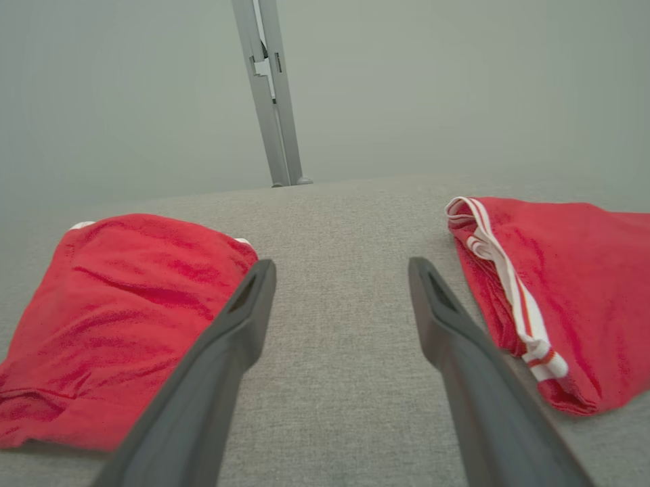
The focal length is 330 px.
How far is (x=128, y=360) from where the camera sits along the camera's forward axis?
17.9 cm

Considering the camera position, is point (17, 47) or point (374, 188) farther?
point (17, 47)

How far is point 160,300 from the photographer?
0.208m

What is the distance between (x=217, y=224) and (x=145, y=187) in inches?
21.41

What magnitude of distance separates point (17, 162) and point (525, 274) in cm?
102.6

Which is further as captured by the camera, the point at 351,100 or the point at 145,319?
the point at 351,100

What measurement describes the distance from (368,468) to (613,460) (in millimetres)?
116

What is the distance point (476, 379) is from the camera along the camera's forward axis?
2.73 inches

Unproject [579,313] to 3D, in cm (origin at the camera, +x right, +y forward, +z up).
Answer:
(14.7, 18.8, -4.1)

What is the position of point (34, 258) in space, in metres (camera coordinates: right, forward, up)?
(-0.306, 0.346, -0.015)

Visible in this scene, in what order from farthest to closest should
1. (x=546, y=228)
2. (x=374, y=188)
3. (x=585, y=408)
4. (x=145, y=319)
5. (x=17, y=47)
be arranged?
(x=17, y=47) > (x=374, y=188) > (x=546, y=228) > (x=145, y=319) > (x=585, y=408)

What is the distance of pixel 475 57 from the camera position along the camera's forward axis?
64.2 centimetres

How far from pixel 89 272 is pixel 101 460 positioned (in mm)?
115

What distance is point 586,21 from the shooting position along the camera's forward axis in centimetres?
59.9

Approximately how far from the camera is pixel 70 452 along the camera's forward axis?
6.98 inches

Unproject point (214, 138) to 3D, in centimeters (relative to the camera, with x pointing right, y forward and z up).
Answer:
(-24.3, 73.1, 23.1)

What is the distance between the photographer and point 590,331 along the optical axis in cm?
18.0

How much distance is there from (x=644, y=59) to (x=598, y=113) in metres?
0.121

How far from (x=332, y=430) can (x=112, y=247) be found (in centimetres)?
19.7

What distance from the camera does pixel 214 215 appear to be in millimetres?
386

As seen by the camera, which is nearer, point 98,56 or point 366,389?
point 366,389

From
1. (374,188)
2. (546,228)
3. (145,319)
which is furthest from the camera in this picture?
(374,188)

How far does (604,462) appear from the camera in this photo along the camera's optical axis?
0.495 ft
